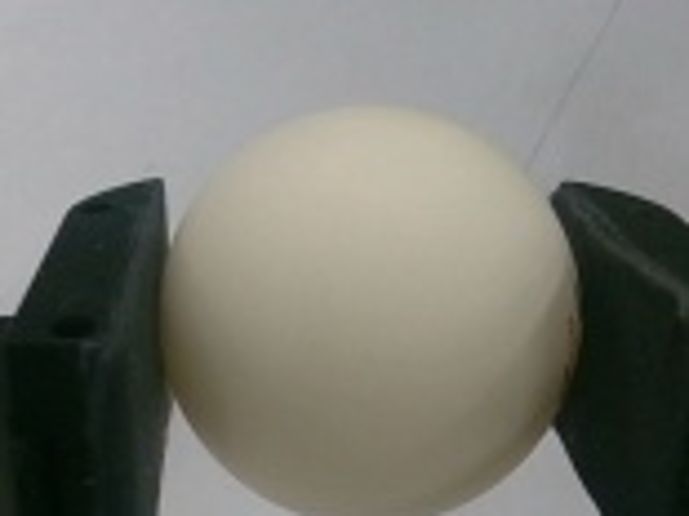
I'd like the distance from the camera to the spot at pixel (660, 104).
32.3cm.
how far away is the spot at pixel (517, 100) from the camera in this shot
31.1cm.
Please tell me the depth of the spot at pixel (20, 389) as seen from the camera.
7.6cm.
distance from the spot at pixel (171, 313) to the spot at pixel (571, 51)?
26.7cm.
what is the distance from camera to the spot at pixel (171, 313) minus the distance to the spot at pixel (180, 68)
-19.6cm.
